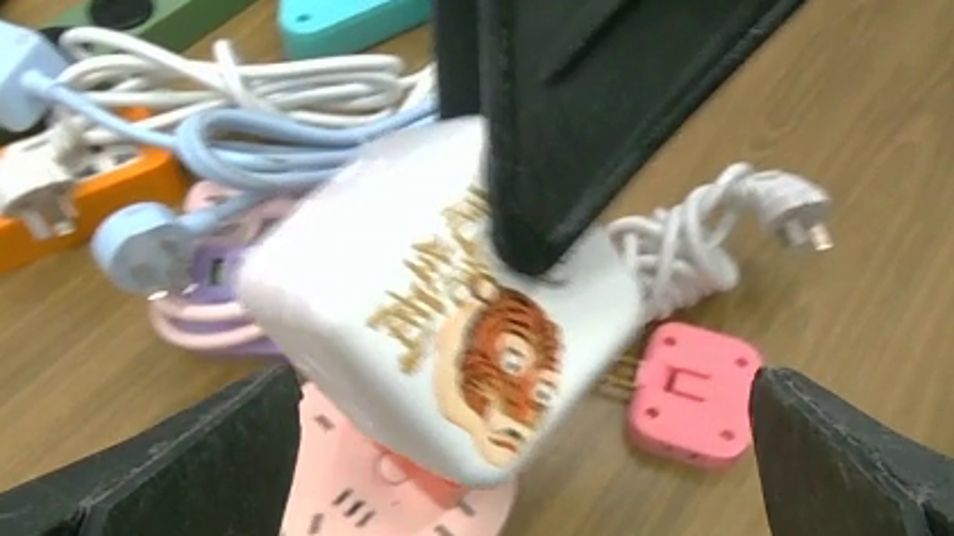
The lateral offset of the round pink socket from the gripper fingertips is 73 millimetres left.
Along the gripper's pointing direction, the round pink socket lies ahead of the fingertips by 66 millimetres.
